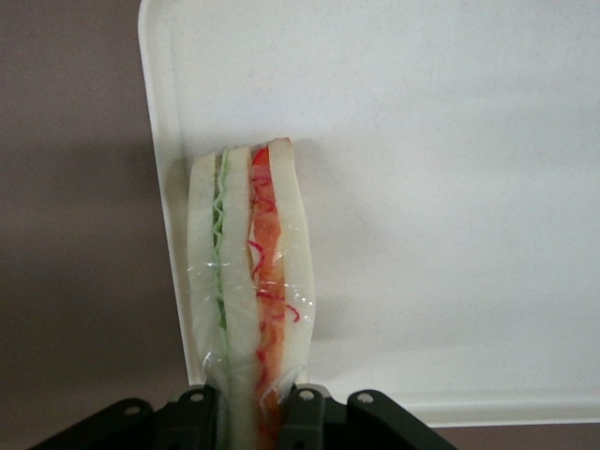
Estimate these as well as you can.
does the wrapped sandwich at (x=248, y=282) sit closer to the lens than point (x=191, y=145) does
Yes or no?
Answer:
yes
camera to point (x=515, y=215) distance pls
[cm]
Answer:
20.9 centimetres
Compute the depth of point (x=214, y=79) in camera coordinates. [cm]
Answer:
18.1 centimetres
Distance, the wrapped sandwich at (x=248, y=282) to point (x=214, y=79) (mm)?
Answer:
106 millimetres
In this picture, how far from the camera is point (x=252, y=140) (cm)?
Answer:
19.1 centimetres
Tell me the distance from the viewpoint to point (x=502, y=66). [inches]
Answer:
7.2 inches
